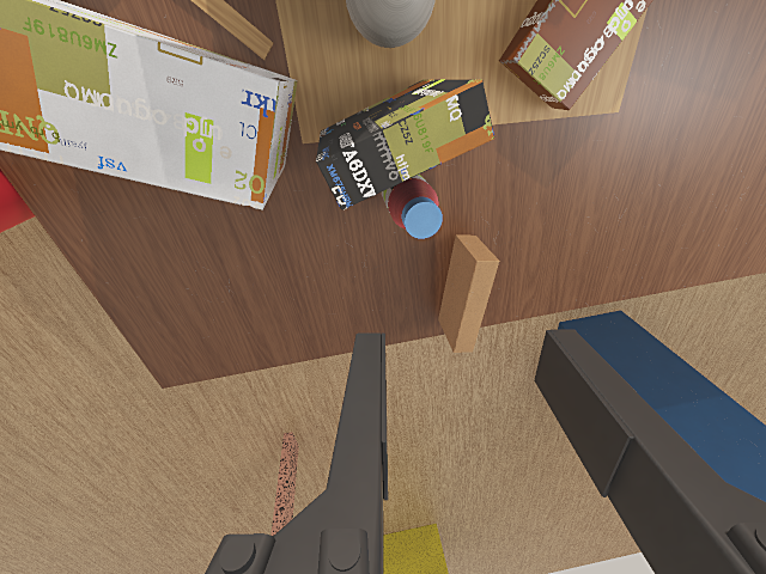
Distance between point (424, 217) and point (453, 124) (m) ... 0.073
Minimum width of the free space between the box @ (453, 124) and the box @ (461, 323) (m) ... 0.129
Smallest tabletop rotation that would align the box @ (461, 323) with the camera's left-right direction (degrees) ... 85
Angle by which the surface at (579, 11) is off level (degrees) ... 0
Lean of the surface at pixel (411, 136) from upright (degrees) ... 90
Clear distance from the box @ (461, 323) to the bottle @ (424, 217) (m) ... 0.072
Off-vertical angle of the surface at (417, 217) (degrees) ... 90
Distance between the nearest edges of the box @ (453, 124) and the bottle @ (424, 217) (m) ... 0.022
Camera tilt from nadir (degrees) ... 33
